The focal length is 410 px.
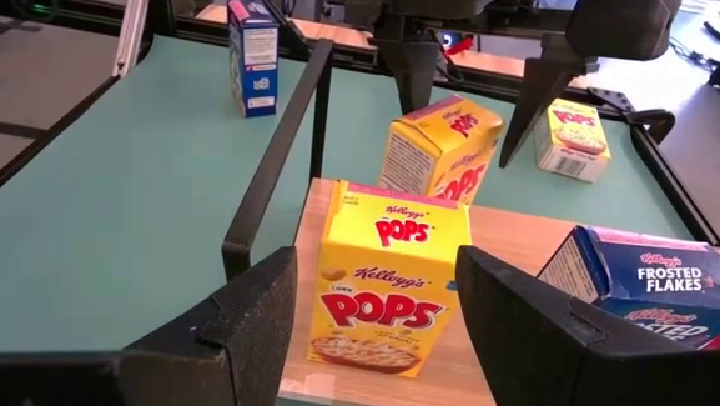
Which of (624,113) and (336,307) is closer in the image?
(336,307)

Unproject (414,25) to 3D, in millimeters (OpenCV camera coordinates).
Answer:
(36, -115, 264)

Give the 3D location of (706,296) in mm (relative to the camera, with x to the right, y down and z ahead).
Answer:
(159, 43, 189)

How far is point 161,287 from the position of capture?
1.079ft

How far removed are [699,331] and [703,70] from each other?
3.985 meters

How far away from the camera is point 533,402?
0.240ft

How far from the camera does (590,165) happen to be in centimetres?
49.8

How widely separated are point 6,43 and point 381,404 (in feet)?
8.927

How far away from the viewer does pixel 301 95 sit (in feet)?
0.765

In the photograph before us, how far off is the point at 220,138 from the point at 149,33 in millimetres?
252

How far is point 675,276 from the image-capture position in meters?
0.193

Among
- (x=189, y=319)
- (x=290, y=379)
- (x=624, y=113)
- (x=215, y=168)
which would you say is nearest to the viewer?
(x=189, y=319)

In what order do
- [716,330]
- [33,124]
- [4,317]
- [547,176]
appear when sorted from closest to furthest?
[716,330], [4,317], [547,176], [33,124]

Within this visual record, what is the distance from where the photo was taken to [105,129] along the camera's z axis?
0.454 m

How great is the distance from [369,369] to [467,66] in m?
0.546

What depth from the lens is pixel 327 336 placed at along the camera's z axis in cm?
23.9

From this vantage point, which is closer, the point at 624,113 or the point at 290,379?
the point at 290,379

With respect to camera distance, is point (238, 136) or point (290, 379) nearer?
point (290, 379)

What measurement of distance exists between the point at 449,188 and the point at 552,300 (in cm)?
20.3

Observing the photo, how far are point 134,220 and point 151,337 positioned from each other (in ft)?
1.177

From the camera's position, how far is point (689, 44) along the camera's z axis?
3352 mm

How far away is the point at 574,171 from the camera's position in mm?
510

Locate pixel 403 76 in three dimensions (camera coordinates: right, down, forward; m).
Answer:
(0.030, -0.087, 0.279)
